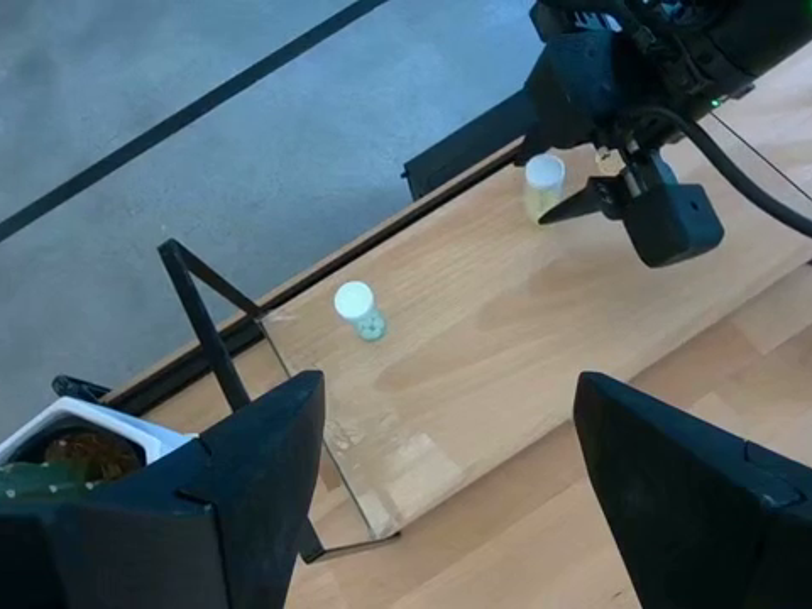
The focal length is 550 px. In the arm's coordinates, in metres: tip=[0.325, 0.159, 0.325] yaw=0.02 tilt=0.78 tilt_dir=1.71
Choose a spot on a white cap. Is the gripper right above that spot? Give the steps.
White cap: pixel (354, 298)
Where the gripper would land: (466, 517)
Offset right in the image ≈ -0.068 m
Offset up in the image ≈ 0.133 m
Image right, in the arm's axes = (cos(yaw), sin(yaw)) = (cos(0.02), sin(0.02)) = (1.000, 0.020)
Image up, in the arm's axes = (-sin(yaw), cos(yaw)) = (-0.020, 1.000)
Move = offset right × image right + offset up × image up = -0.068 × (1.000, 0.020) + 0.133 × (-0.020, 1.000) = (-0.071, 0.132) m
Target = tip + move = (0.325, 0.159) + (-0.071, 0.132) = (0.254, 0.291) m
Length of the move = √((-0.071)² + 0.132²) = 0.150 m
Lined up (within 0.02 m)? 0.150 ≥ 0.02, so no
